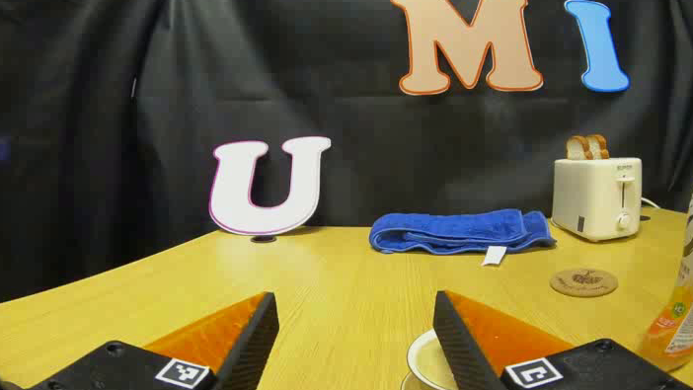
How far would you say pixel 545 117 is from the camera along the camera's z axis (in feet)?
2.301

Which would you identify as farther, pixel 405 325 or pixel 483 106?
pixel 483 106

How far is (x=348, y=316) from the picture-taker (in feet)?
1.098

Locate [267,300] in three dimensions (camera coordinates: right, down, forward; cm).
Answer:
(-3.7, 5.7, 13.9)

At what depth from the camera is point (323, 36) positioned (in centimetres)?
77.6

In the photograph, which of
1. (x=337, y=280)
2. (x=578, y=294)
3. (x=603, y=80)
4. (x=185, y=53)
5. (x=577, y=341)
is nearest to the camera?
(x=577, y=341)

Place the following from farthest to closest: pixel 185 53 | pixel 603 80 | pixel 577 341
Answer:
pixel 185 53 > pixel 603 80 > pixel 577 341

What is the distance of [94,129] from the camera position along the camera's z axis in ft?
1.945

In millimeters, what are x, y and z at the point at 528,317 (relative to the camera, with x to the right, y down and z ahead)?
(198, 162, 287)

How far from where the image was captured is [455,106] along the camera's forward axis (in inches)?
29.26

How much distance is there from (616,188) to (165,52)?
4.063 feet

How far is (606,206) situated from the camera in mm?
461

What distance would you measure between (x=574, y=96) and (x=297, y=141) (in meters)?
0.810

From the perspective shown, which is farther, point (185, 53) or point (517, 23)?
point (185, 53)

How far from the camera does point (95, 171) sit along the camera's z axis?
1.994 ft

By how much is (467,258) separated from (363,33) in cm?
68.1

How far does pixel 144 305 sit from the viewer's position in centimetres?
30.0

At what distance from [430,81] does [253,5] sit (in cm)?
63.4

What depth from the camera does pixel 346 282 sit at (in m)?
0.443

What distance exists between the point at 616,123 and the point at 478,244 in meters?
0.637

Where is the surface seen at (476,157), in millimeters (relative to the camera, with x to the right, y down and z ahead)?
(338, -105, 768)

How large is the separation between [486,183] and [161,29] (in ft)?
3.700
